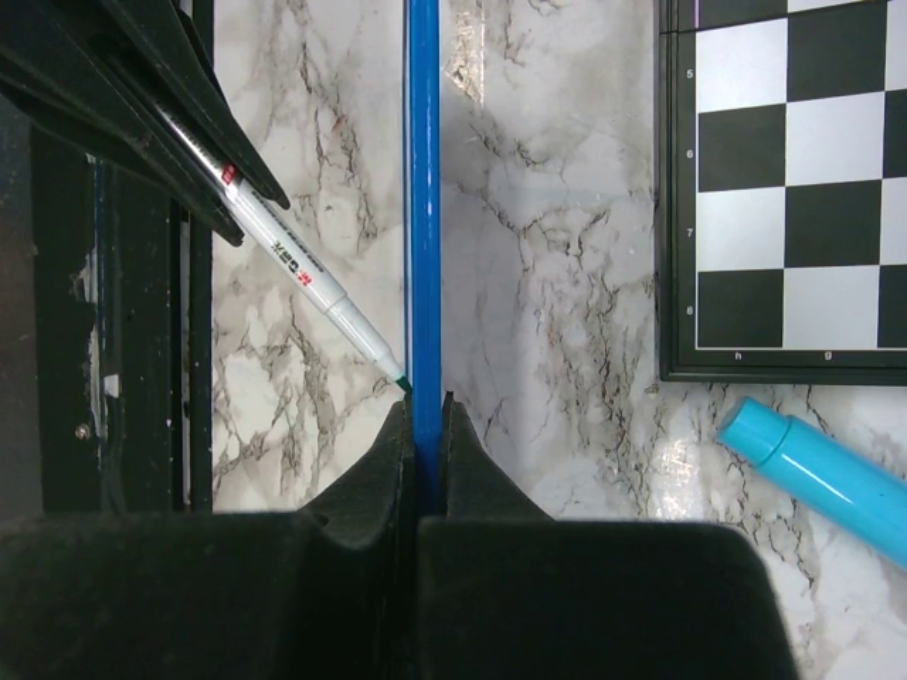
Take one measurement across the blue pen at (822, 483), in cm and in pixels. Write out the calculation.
Physical span ≈ 2.9 cm
Endpoints: (808, 505), (846, 448)
Apparent span = √((846 − 808)² + (505 − 448)²) = 69 px
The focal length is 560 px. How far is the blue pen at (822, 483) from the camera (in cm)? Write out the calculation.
Depth = focal length × physical span / apparent span = 560 × 2.9 / 69 = 23.5 cm
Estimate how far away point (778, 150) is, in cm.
23.9
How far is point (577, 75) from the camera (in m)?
0.28
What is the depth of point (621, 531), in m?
0.04
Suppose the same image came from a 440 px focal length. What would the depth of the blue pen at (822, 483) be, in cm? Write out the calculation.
Depth = focal length × physical span / apparent span = 440 × 2.9 / 69 = 18.5 cm
